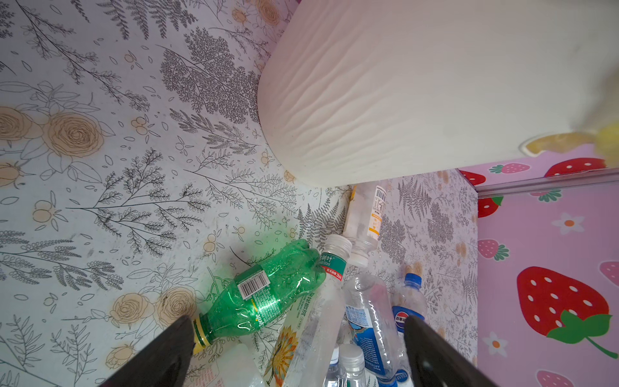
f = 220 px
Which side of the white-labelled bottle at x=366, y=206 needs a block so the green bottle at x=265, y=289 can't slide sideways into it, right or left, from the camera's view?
left

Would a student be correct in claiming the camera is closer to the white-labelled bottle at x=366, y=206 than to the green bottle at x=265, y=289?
no

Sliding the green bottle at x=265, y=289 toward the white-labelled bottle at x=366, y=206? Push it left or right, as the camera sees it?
right

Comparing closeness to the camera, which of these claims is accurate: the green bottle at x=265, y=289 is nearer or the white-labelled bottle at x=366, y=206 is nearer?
the green bottle is nearer

